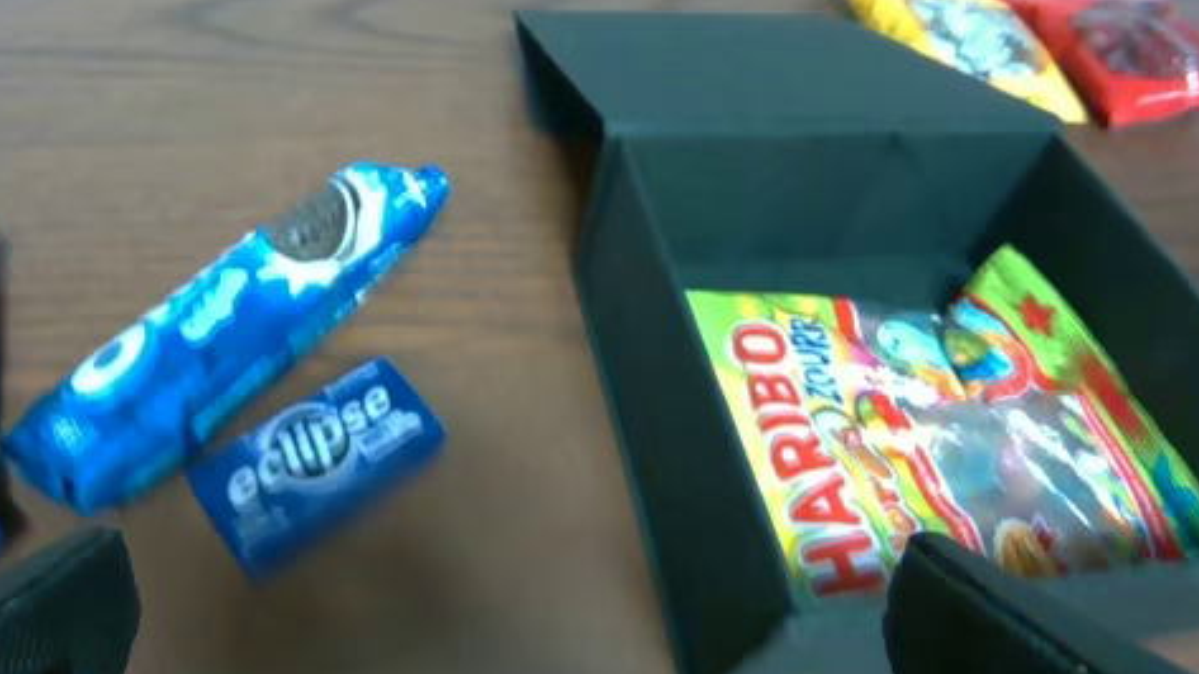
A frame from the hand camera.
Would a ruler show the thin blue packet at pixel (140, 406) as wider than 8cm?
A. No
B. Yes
A

